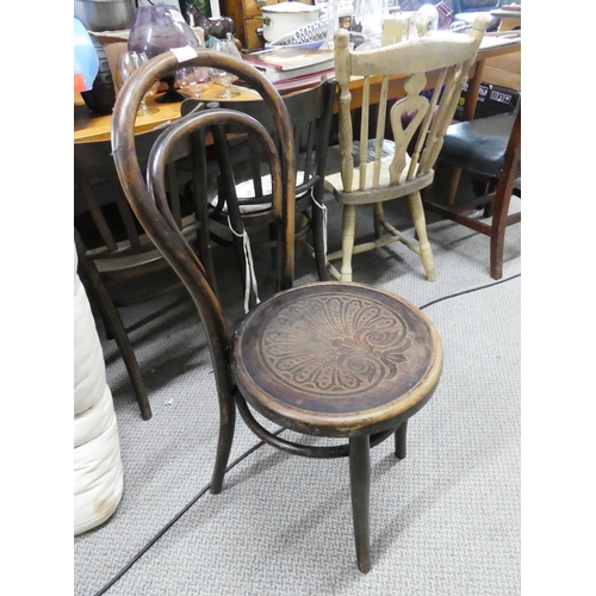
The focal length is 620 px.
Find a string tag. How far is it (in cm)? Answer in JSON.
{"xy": [247, 267], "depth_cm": 142.5}
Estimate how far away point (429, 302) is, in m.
1.986
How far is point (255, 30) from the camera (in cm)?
216.6
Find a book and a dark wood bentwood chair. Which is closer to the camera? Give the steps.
Book: pixel (290, 62), depth ≈ 170.2 cm
Dark wood bentwood chair: pixel (291, 328), depth ≈ 123.9 cm
Comparison: 123.9 < 170.2
Closer: dark wood bentwood chair
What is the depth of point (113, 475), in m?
1.370
